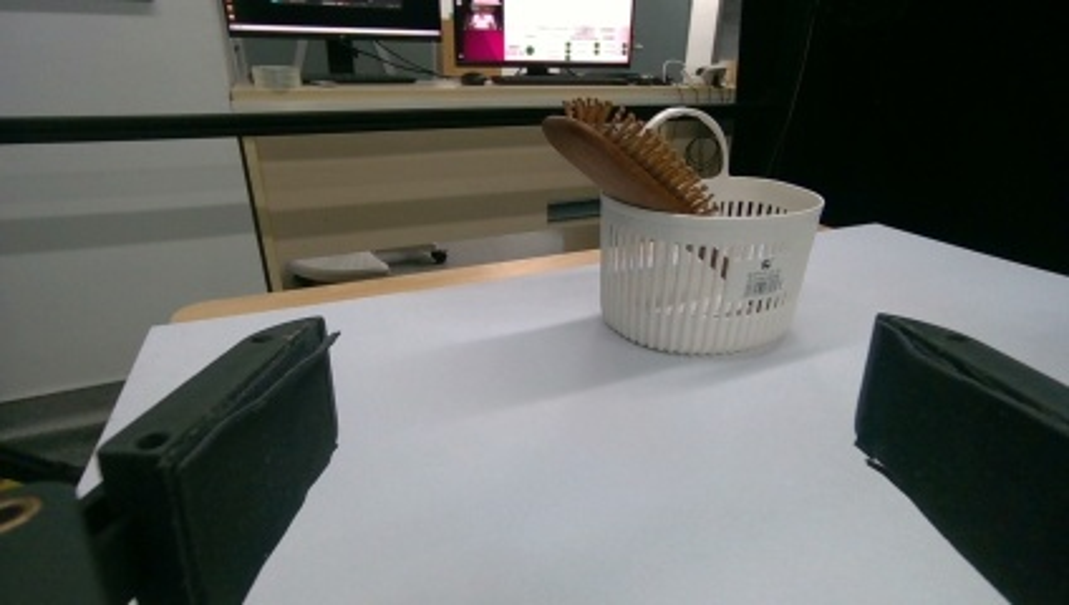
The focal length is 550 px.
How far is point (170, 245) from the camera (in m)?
1.268
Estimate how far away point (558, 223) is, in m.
1.719
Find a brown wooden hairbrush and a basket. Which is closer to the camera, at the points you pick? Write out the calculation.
Brown wooden hairbrush: at (618, 152), depth: about 31.4 cm
Basket: at (702, 273), depth: about 35.0 cm
Depths: 31.4 < 35.0
Answer: brown wooden hairbrush
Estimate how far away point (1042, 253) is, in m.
1.145
